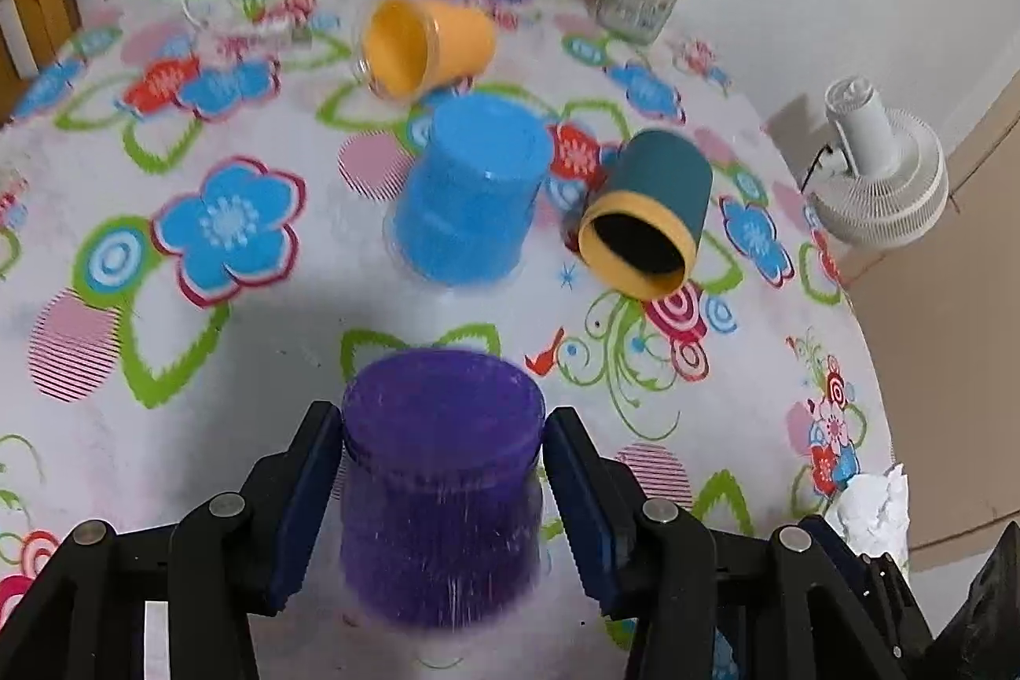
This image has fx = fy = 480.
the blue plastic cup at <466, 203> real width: 6cm.
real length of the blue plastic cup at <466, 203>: 9cm.
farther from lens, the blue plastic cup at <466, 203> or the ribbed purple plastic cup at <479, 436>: The blue plastic cup.
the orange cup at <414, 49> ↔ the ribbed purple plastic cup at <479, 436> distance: 27cm.
